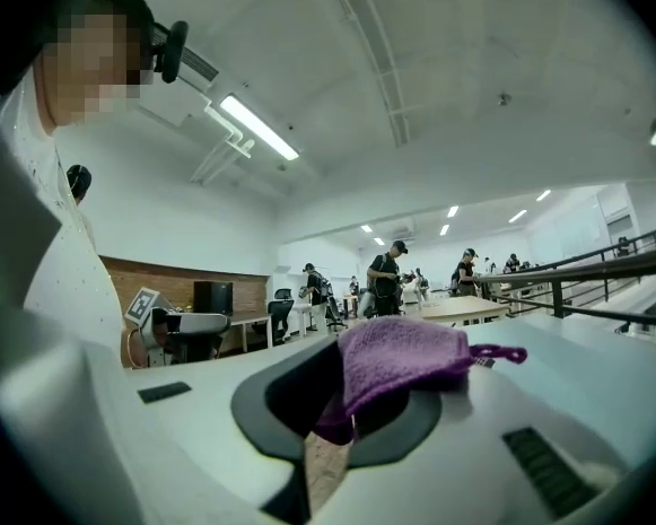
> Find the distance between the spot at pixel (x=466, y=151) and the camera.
187.1 centimetres.
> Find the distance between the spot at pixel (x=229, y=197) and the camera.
279.7 centimetres.
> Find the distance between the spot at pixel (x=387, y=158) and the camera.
253.1 centimetres.
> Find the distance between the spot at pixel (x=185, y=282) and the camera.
215.0 centimetres.
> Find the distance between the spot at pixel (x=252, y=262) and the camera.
318.2 centimetres.
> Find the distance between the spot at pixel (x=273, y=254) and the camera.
365.0 centimetres.
